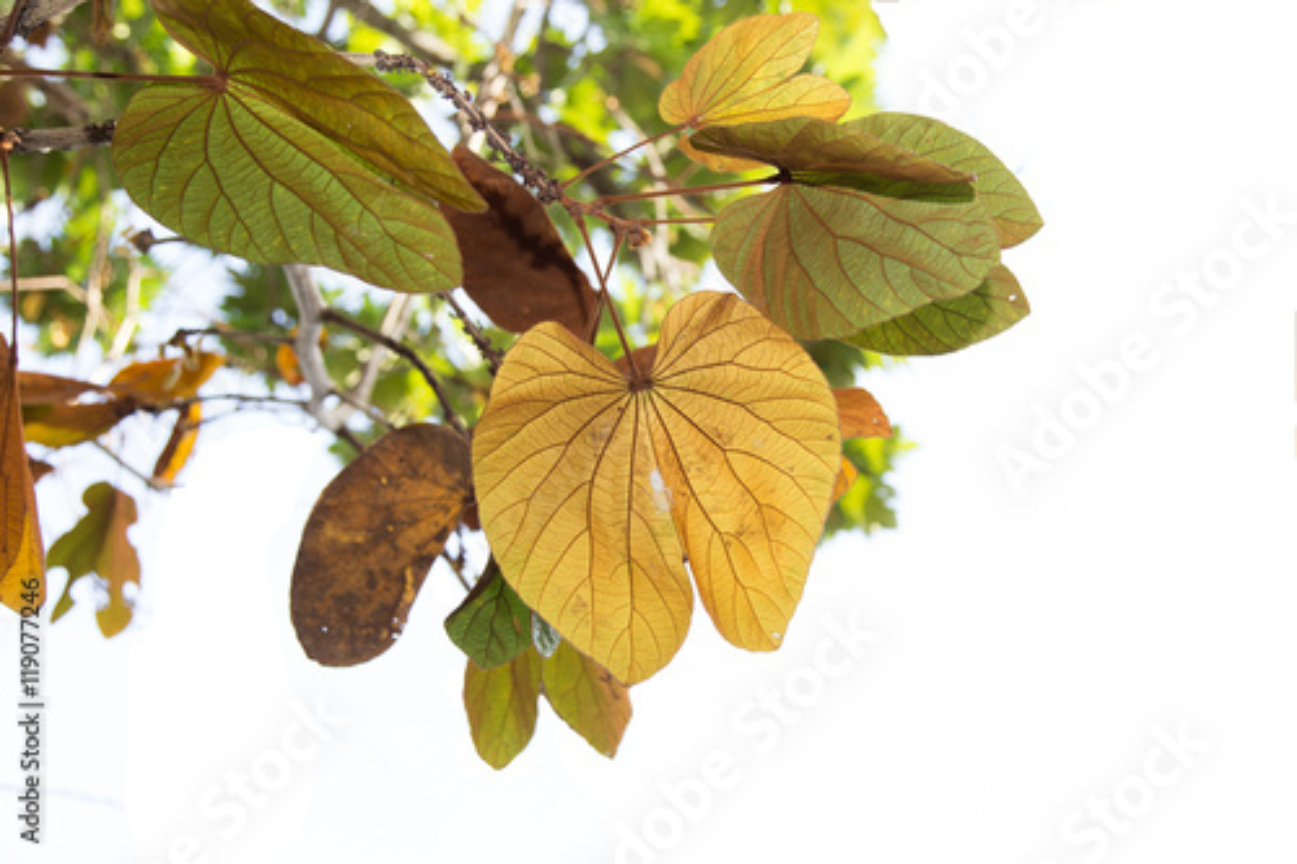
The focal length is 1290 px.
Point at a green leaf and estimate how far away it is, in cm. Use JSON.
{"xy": [276, 190], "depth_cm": 34.6}
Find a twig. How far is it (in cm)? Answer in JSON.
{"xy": [475, 123], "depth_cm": 36.4}
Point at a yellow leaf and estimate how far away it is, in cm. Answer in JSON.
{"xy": [660, 481], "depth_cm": 37.4}
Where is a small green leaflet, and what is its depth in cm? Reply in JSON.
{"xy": [491, 621], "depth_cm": 39.3}
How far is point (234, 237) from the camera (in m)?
0.348
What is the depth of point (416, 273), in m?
0.341
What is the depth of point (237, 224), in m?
0.348
